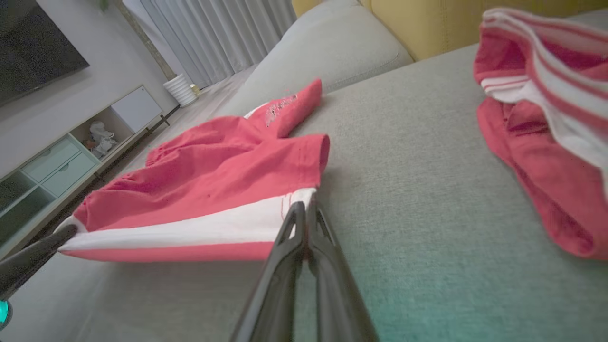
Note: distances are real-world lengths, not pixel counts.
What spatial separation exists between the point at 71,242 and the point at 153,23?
440.2 cm

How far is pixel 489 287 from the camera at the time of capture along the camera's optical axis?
4.36 inches

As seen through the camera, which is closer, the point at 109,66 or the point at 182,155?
the point at 182,155

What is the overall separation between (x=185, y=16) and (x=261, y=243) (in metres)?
4.304

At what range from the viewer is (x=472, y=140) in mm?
172

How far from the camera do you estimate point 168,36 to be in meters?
3.421

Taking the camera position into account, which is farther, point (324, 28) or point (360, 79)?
point (324, 28)

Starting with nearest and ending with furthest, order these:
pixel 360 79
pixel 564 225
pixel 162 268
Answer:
pixel 564 225 → pixel 162 268 → pixel 360 79

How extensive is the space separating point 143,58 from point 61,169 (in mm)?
2013

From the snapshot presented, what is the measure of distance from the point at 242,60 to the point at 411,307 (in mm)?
4133

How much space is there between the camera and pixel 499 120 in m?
0.170

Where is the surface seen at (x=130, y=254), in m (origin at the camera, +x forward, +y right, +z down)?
(0.175, -0.132, 0.049)

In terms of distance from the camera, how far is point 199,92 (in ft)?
11.651

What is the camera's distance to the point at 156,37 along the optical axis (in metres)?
3.280

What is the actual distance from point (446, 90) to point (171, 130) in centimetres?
282.3

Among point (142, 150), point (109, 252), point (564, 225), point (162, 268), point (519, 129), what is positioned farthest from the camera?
point (142, 150)

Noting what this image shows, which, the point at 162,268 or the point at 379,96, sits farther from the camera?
the point at 379,96

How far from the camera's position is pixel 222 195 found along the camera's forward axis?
20.6 cm

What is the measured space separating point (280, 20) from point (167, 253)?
384.5cm

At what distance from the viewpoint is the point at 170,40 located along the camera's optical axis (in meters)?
3.461

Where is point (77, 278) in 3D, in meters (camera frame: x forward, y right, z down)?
(0.278, -0.282, 0.110)

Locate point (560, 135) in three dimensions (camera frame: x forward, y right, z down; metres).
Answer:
(0.125, 0.144, -0.031)

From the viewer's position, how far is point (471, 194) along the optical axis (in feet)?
0.472
